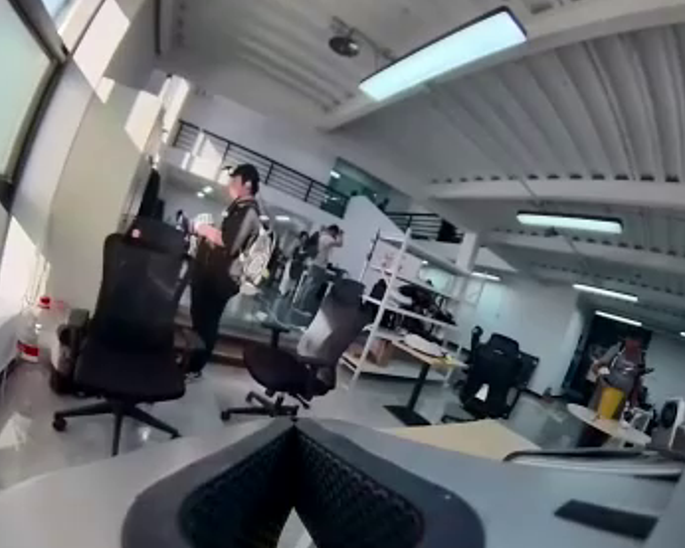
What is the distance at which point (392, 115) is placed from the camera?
2759 millimetres

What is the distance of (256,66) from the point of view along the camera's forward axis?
2.41m

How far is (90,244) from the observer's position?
1.32 m

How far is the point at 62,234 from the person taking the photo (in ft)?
4.03

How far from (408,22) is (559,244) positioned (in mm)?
3776

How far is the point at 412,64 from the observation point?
60.72 inches

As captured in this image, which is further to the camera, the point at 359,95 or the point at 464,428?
the point at 359,95

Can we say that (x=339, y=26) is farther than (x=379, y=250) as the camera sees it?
No

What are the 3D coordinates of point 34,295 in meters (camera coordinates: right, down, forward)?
(-1.695, 0.130, 1.128)

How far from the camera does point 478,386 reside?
2836 mm

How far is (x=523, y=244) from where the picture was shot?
4.36m

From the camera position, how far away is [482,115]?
227.8 centimetres

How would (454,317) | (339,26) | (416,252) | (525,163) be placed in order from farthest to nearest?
(454,317), (416,252), (525,163), (339,26)

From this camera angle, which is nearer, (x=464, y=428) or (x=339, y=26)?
(x=464, y=428)

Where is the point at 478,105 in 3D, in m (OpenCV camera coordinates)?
(1.127, -1.330, 2.175)

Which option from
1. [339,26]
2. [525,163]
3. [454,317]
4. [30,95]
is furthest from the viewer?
[454,317]

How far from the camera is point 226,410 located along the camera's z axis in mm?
1730

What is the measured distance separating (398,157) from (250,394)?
10.381 feet

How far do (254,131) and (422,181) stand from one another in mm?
3633

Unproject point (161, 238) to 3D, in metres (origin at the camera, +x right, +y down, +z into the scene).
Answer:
(-0.974, -0.197, 1.418)

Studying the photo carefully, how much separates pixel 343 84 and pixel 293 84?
53.6cm

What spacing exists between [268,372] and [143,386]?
774 millimetres

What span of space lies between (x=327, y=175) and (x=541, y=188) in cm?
396.8
